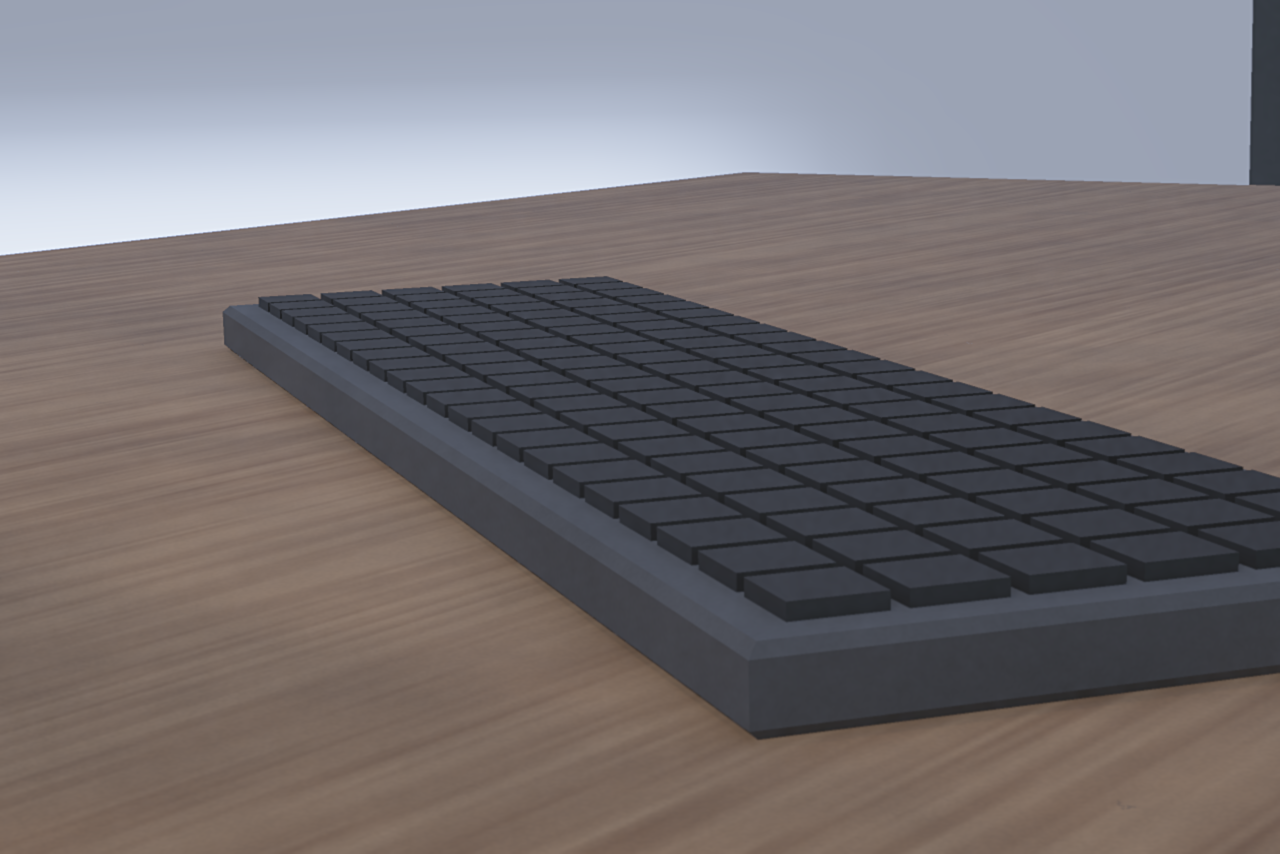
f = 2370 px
farther from lens, the keyboard at x=792, y=501 or the spot at x=474, y=327 - the spot at x=474, y=327
the spot at x=827, y=537 camera distance - 15 inches
the keyboard at x=792, y=501 to the spot at x=474, y=327 dist - 10 inches
